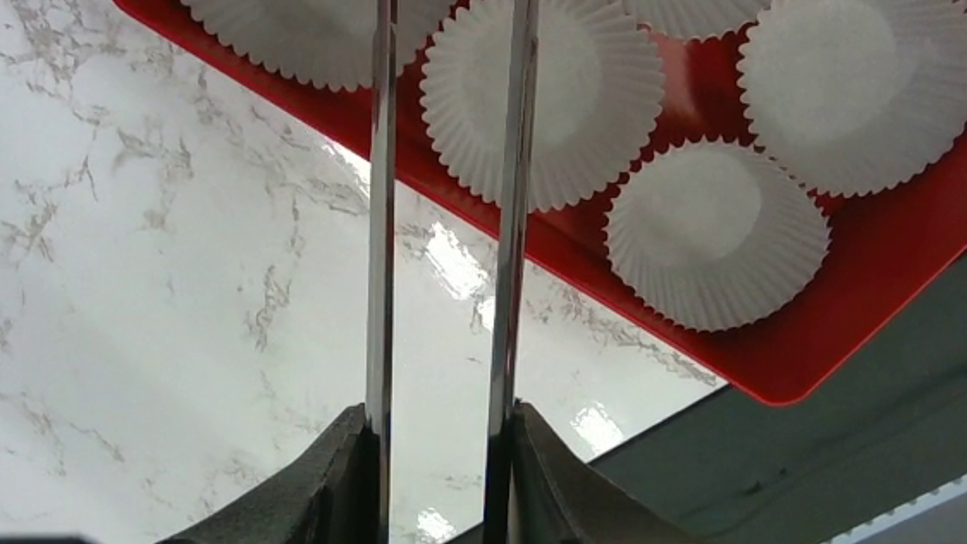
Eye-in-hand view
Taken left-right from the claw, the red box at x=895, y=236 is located 15.2 centimeters to the right.
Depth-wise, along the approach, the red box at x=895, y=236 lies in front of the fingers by 8.6 centimeters.
